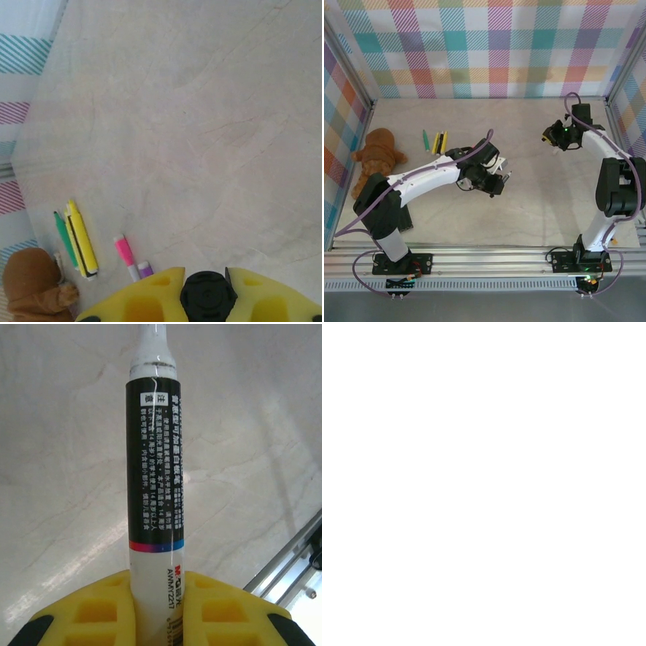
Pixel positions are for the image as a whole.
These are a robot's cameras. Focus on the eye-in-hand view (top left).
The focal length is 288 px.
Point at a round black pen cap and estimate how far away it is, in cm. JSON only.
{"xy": [207, 295], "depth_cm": 7.2}
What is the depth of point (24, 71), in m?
0.453
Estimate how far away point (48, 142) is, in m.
0.505
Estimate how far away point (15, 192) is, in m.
0.791
